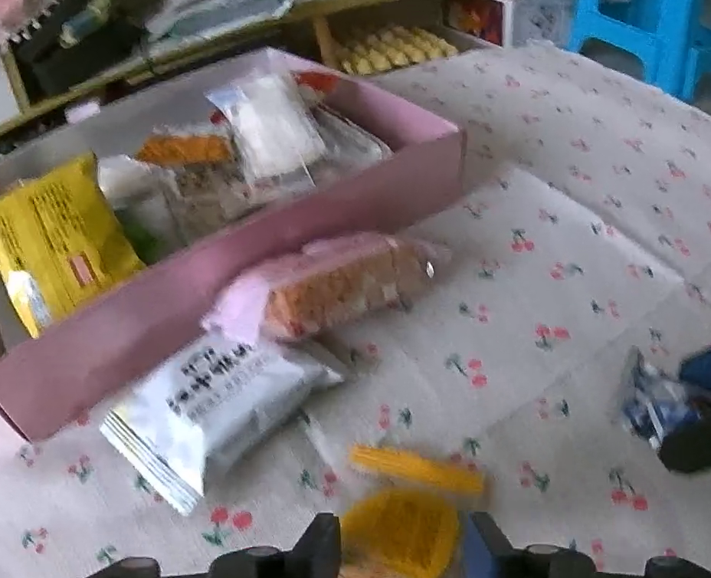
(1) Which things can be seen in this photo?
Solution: There is an open box of wrapped snacks, more packets on a patterned cloth, blue plastic furniture and a dark gripper.
(2) How far does the yellow bag at (51, 253) lie from the point of view of this shot?
Solution: 0.202 m
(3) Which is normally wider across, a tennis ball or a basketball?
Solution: A basketball is much wider across than a tennis ball.
(4) Report the depth value at the yellow round label at (400, 563).
Solution: 0.148 m
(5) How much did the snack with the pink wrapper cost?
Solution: The photo doesn't show a price for it, so I can't tell what it cost.
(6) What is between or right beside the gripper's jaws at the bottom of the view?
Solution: A yellow packet
